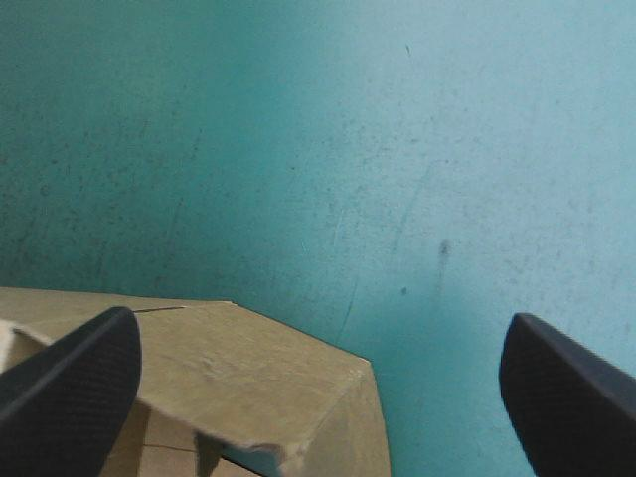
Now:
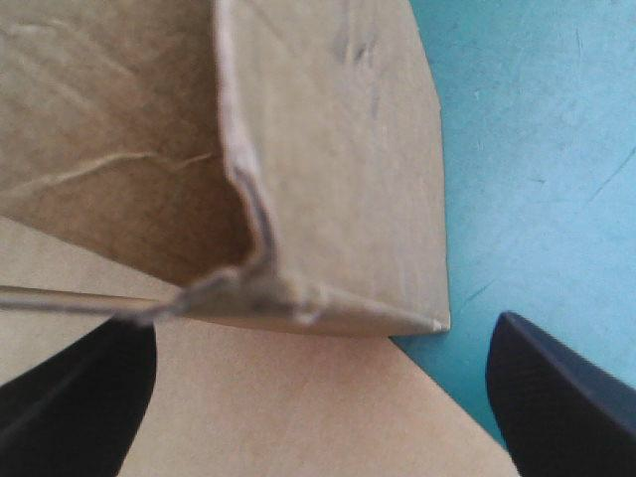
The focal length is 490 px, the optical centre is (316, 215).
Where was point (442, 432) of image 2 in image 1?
out of view
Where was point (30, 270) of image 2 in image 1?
out of view
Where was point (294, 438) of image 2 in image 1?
out of view
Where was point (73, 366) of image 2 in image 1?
on the gripper
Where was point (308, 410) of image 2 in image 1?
out of view
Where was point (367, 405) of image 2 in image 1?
out of view
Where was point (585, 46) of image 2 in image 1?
[311, 248]
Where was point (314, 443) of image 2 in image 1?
out of view
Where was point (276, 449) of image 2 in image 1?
out of view
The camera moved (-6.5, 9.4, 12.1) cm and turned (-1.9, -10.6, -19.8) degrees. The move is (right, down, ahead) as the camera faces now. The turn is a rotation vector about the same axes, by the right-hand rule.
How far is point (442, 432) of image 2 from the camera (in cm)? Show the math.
Same point in image 1: out of view, so can't triangulate
Depth ≈ 19.9 cm
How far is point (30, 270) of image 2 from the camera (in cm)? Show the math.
Same point in image 1: out of view, so can't triangulate
Depth ≈ 28.4 cm
